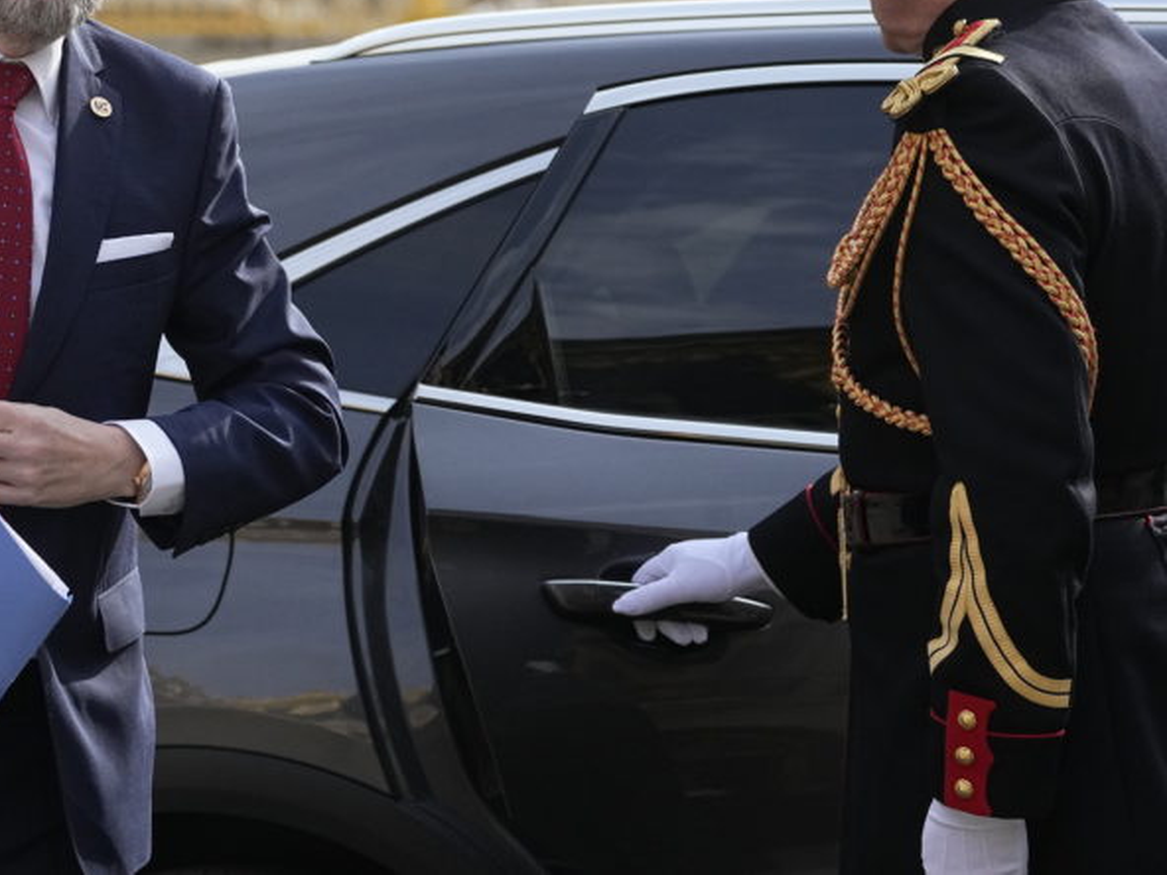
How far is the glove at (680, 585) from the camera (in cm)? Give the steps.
Opposite edges: (636, 634), (748, 538)
Physical size: about 13.0 cm
Size in pixels = sqrt((748 - 636)^2 + (634 - 538)^2) = 148 px
Focal length: about 7210 px
Depth = focal length * physical size / size in pixels = 7210 * 13.0 / 148 = 633.3 cm
